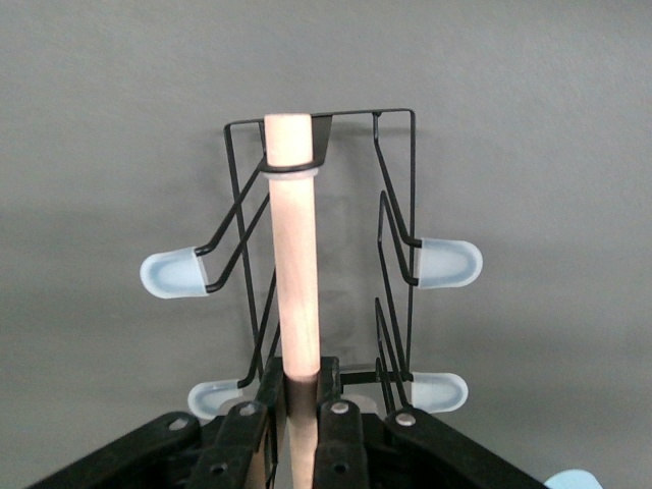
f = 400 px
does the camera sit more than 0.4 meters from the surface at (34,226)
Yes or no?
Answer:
no
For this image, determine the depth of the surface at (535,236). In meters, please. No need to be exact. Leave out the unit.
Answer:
0.36
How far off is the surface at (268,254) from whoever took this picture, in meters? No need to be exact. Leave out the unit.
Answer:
0.34
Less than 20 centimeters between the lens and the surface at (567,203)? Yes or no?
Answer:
no
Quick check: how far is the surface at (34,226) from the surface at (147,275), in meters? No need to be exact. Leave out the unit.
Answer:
0.22
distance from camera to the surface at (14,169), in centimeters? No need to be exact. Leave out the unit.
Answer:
31
